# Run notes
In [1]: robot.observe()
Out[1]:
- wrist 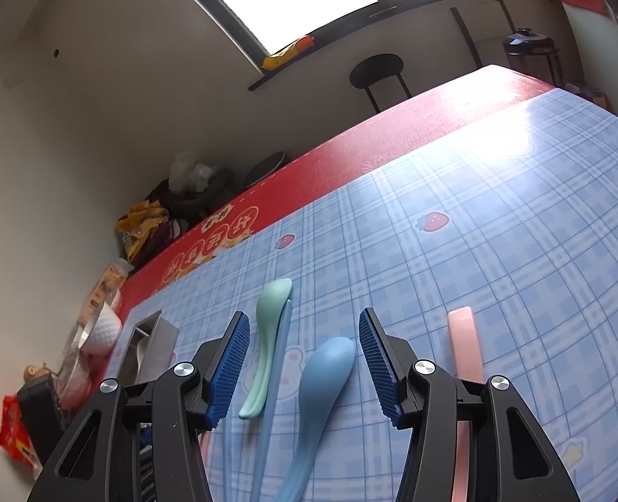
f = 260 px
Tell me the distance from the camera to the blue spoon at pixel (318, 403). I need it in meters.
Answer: I'd estimate 0.147 m.
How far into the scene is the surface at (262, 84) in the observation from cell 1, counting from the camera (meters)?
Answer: Its depth is about 0.987 m.
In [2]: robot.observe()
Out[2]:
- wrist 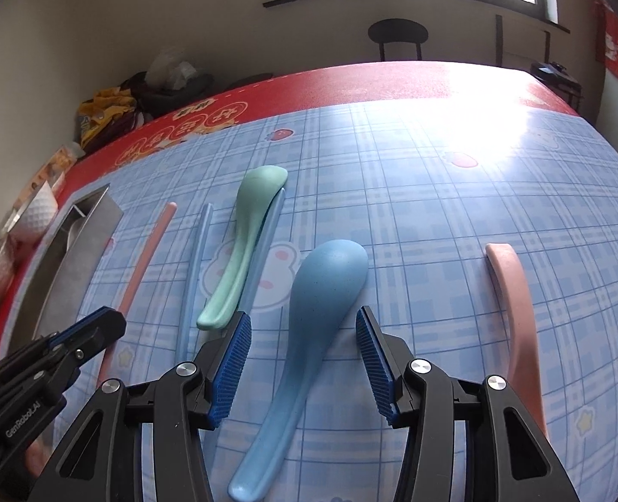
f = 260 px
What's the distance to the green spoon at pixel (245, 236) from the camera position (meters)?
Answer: I'd say 0.168 m.
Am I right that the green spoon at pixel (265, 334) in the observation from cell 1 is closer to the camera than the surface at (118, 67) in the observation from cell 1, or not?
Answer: yes
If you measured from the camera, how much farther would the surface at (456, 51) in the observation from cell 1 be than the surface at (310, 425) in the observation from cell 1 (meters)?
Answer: It's 0.672 m farther away.
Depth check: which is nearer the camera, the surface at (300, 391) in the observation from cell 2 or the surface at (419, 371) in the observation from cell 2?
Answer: the surface at (419, 371) in the observation from cell 2
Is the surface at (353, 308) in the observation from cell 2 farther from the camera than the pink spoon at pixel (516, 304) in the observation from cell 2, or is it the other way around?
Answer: The surface at (353, 308) in the observation from cell 2, I'd say.
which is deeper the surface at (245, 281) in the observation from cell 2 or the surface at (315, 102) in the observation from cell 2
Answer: Looks like the surface at (315, 102) in the observation from cell 2.
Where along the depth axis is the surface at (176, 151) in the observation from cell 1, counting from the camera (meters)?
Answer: I'd say 1.161 m.
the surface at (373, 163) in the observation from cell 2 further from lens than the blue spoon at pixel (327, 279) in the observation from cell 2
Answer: yes
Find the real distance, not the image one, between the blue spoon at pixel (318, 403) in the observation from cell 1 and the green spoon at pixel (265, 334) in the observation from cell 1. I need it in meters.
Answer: About 0.089 m apart.
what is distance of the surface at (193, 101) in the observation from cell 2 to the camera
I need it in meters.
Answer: Around 0.865 m.
